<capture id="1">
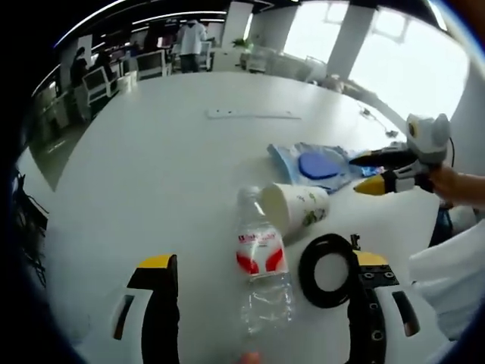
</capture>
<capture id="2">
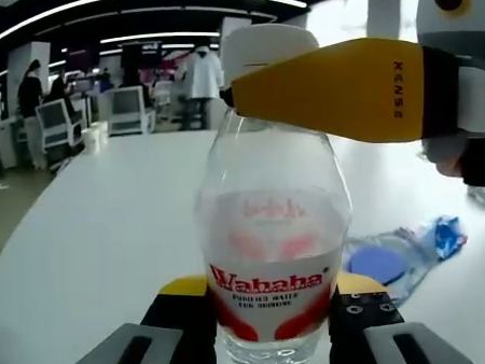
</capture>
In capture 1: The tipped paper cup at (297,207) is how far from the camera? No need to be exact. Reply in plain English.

Roughly 18 centimetres.

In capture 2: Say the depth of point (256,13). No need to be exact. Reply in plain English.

About 421 centimetres.

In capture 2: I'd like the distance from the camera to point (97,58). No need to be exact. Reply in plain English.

Approximately 233 centimetres.

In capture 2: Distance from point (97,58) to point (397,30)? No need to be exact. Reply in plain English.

Around 388 centimetres, point to point.

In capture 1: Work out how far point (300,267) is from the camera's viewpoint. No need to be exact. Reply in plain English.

Roughly 18 centimetres.

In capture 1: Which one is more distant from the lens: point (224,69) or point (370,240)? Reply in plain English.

That's point (224,69).

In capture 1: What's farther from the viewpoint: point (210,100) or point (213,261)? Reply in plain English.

Point (210,100) sits farther back.

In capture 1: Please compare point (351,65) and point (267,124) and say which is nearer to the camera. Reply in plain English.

It's point (267,124).

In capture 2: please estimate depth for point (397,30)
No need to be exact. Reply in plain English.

Close to 182 centimetres.

